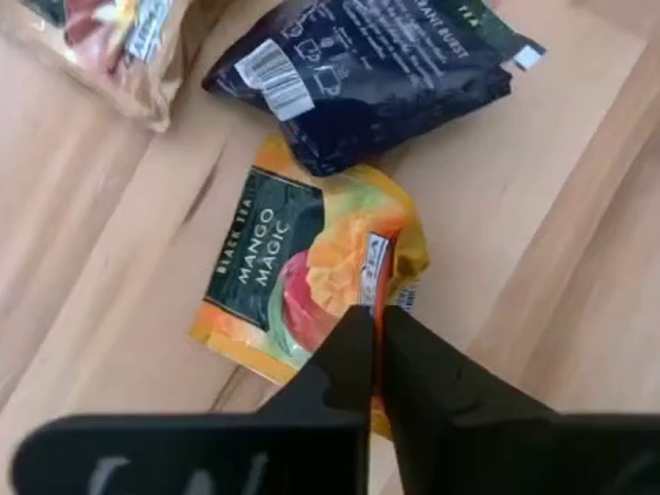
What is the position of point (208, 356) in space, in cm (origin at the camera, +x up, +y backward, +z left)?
(-3.3, -13.4, 3.7)

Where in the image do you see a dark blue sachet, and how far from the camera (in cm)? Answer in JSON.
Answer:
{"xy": [366, 69], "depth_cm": 10.7}

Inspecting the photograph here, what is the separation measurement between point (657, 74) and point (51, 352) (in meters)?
0.198

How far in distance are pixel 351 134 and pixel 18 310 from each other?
118 millimetres

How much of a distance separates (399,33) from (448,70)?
15mm

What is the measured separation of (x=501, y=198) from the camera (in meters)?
0.127

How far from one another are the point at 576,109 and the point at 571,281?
49mm

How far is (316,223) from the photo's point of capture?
4.68 inches

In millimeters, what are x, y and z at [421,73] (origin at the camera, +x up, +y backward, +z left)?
(41, -106, -22)

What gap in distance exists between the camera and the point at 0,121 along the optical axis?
0.465ft

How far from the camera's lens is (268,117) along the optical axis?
0.439 ft

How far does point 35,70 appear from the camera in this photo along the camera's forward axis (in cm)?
14.1

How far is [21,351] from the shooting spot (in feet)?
0.459

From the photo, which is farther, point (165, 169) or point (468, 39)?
point (165, 169)

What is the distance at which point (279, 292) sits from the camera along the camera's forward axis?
121 mm

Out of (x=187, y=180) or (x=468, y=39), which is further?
(x=187, y=180)

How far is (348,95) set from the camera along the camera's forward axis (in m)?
0.107
